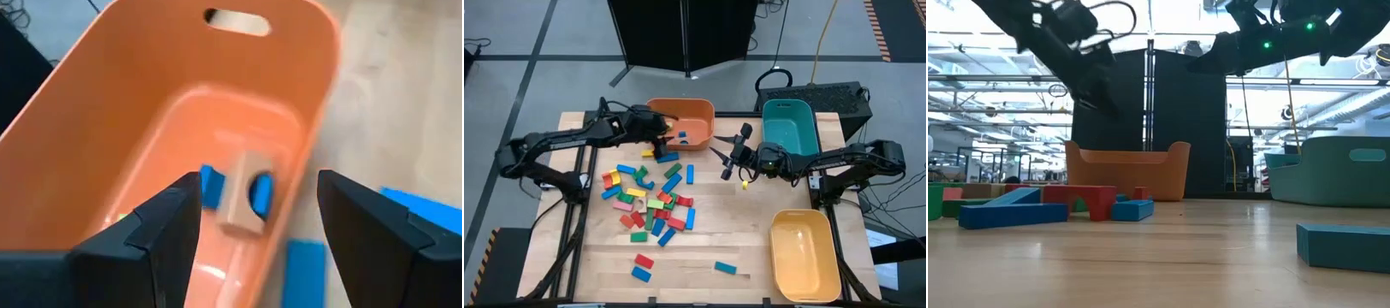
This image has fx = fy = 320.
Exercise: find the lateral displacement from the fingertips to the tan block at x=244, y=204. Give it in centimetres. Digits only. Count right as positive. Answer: -0.1
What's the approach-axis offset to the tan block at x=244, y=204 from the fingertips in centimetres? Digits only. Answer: 11.2
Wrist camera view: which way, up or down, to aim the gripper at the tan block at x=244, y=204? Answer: down
